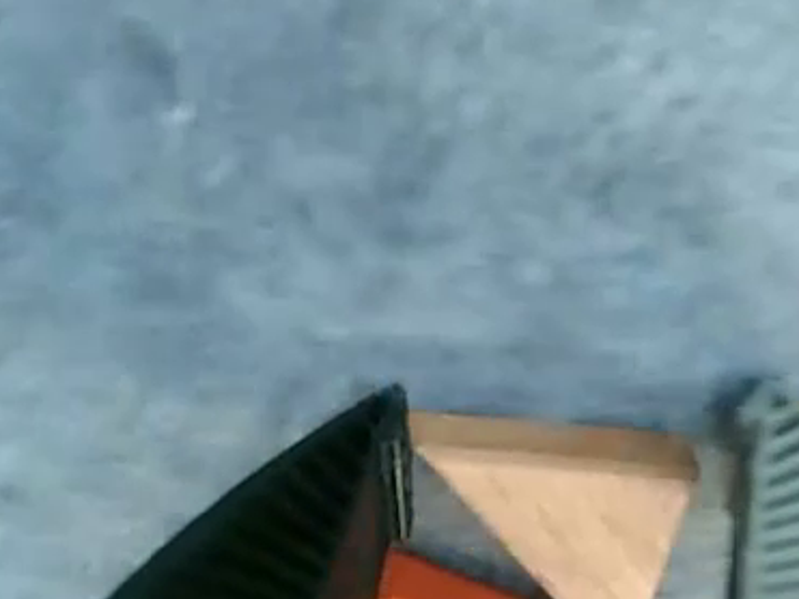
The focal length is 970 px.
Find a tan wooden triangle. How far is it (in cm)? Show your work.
Position in the image: (569, 518)
Edge pixels: (509, 552), (642, 429)
Size in the image = √((642 - 509)² + (552 - 429)²) = 181 px
True size ≈ 2.2 cm
Depth = focal length × true size / size in the image = 970 × 2.2 / 181 = 11.8 cm
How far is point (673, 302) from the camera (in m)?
0.108
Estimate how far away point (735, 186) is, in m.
0.102
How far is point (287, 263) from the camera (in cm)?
10.7
